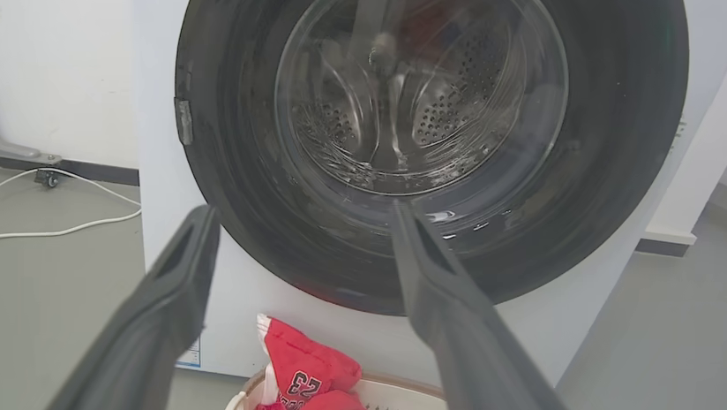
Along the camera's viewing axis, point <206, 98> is 0.419 meters out.
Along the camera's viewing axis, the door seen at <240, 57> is 0.411 meters out.
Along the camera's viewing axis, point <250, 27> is 0.398 meters out.
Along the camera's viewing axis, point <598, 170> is 0.463 meters out.
